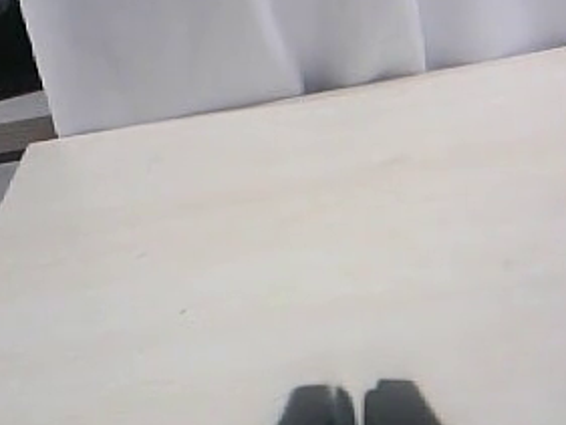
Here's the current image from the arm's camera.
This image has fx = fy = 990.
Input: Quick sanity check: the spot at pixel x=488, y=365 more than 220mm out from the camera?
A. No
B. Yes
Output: B
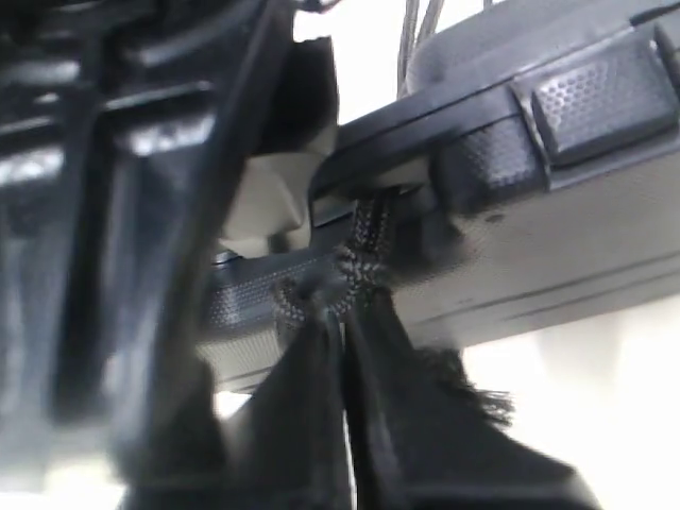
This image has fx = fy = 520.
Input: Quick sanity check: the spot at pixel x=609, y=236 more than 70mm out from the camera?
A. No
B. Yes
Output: B
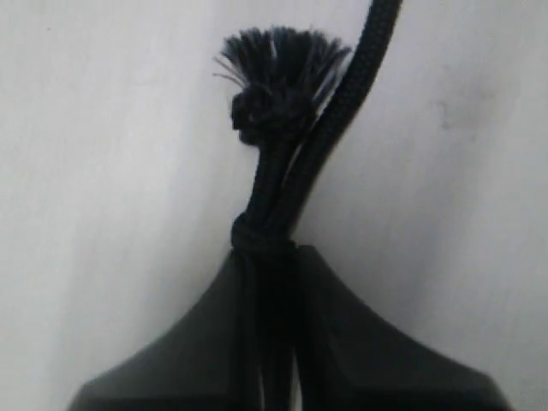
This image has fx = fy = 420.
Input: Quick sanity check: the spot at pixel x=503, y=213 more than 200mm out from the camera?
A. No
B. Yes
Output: A
